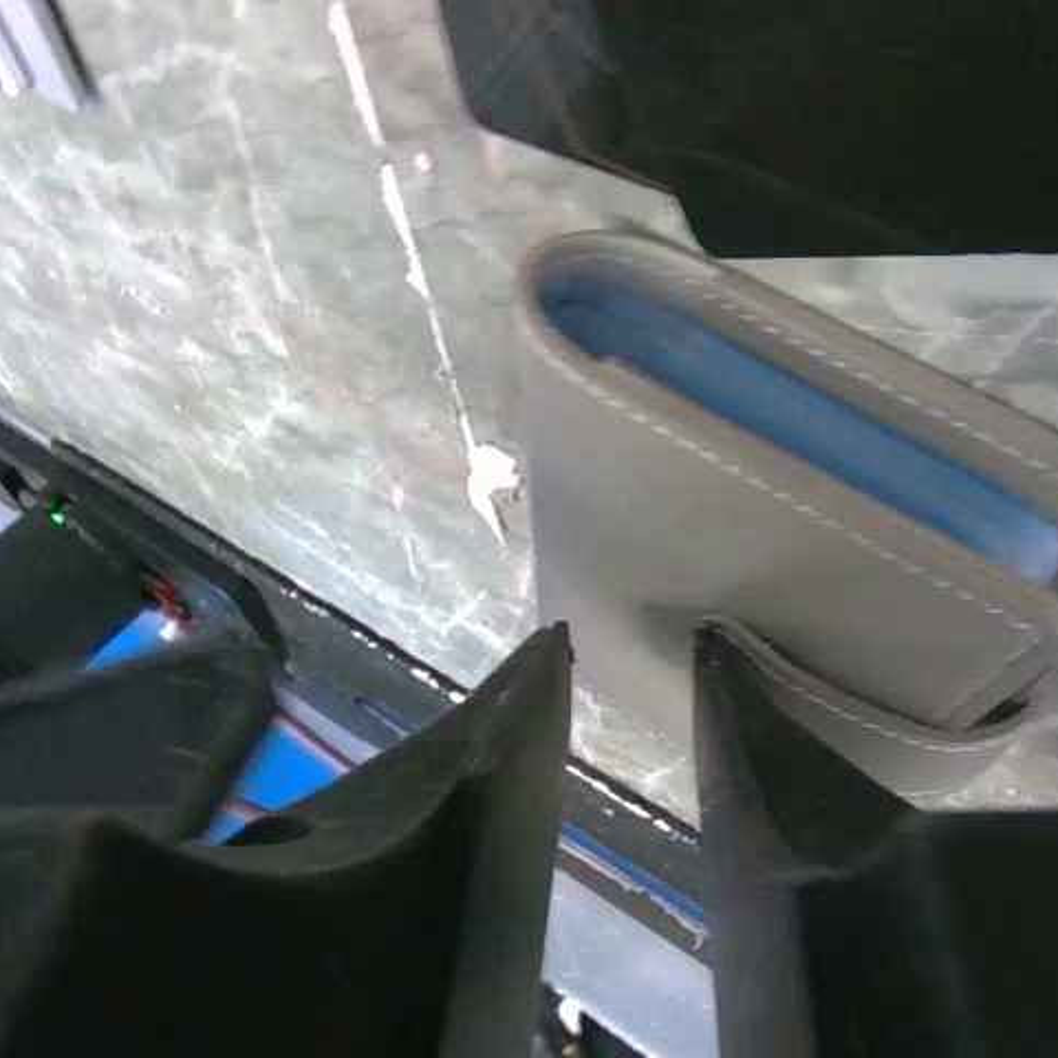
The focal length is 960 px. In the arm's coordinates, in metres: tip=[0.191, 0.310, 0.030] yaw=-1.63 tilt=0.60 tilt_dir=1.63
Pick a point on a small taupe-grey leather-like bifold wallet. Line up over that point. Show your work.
Small taupe-grey leather-like bifold wallet: at (803, 497)
Where the gripper would land: (652, 618)
Gap right in the image: about 0.019 m
Gap up in the image: about 0.043 m
Image right, in the arm's axes = (cos(yaw), sin(yaw)) = (cos(-1.63), sin(-1.63)) = (-0.059, -0.998)
Image up, in the arm's axes = (-sin(yaw), cos(yaw)) = (0.998, -0.059)
Move = gap right * image right + gap up * image up = 0.019 * (-0.059, -0.998) + 0.043 * (0.998, -0.059) = (0.042, -0.021) m
Target = tip + move = (0.191, 0.310) + (0.042, -0.021) = (0.233, 0.289) m
Distance to move = sqrt(0.042^2 + (-0.021)^2) = 0.047 m
Already lined up (within 0.02 m)? 0.047 >= 0.02, so no
